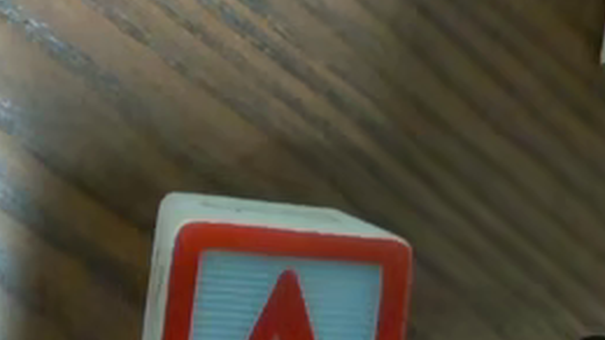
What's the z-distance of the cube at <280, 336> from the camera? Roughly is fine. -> The camera is 89 mm from the cube at <280, 336>.
